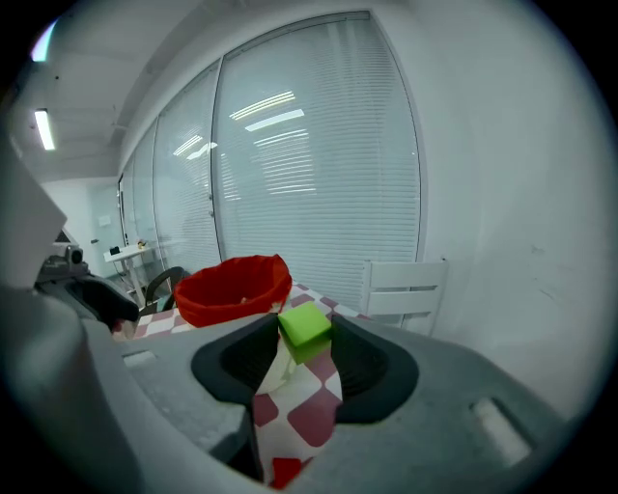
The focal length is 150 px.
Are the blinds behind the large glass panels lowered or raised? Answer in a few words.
They are lowered
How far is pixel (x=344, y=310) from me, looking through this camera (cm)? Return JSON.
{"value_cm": 40.5}
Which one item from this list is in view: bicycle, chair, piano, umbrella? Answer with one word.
Chair
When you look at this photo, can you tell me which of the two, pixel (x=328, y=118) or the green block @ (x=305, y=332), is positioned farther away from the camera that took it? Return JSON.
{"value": "pixel (x=328, y=118)"}
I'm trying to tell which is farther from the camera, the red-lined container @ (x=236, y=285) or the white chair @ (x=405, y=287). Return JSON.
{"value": "white chair"}
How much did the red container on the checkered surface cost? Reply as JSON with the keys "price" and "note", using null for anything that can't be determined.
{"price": null, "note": "The photo can't show what the container cost."}
